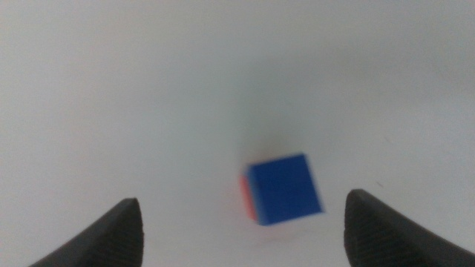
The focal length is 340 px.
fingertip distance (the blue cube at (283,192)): 5.9 inches
